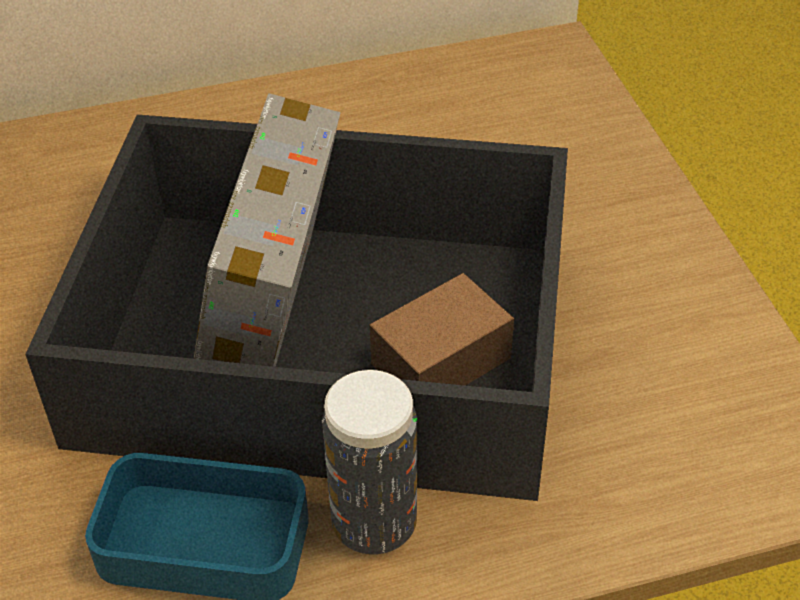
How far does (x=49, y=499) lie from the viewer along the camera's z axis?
100.0cm

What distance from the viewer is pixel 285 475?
96.5 centimetres

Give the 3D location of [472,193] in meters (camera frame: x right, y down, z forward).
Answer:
(0.067, -0.099, 1.150)

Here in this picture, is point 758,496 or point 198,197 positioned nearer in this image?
point 758,496

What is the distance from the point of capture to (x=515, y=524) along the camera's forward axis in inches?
38.48

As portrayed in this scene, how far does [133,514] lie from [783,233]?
6.096 ft

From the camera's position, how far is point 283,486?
977 mm

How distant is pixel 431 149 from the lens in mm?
1119

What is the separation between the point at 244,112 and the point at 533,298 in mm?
411

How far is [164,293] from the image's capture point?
1155 millimetres

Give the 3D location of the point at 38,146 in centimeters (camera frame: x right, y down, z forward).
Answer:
(-38.3, -16.3, 131.3)

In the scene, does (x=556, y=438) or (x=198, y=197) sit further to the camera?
(x=198, y=197)

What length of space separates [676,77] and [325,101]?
1727mm

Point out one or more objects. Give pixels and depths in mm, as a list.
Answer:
- box [443,336]: 1042 mm

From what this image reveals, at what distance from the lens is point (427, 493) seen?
3.278 ft

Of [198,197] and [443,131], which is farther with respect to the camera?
[443,131]

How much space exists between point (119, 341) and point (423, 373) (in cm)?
28.9

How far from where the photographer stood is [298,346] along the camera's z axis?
3.632ft
